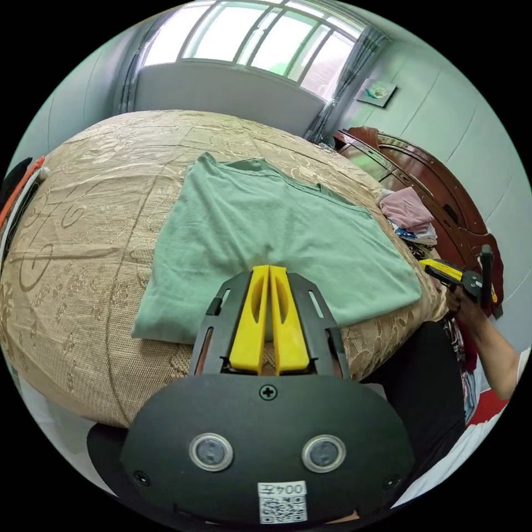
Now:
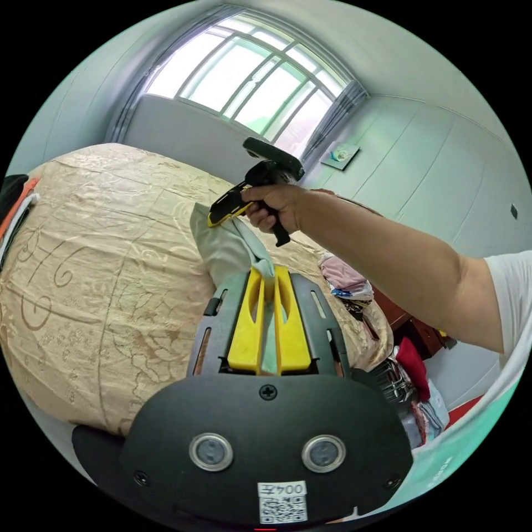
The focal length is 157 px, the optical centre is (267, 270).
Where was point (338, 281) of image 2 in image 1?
[402, 220]
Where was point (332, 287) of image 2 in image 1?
[395, 226]
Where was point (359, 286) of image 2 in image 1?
[423, 228]
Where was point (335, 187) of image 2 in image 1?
[379, 124]
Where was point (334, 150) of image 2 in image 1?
[370, 87]
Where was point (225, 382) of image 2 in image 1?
on the gripper
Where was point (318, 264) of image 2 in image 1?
[376, 202]
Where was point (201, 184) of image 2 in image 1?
[232, 123]
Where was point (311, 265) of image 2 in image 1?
[369, 202]
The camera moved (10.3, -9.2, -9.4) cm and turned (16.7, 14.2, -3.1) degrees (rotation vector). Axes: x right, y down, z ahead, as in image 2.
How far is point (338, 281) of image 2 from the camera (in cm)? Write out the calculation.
Match in image 1: (402, 220)
Lens distortion: too large to triangulate
Depth ≈ 94.8 cm
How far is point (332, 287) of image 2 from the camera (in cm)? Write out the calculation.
Match in image 1: (395, 226)
Lens distortion: too large to triangulate
Depth ≈ 96.7 cm
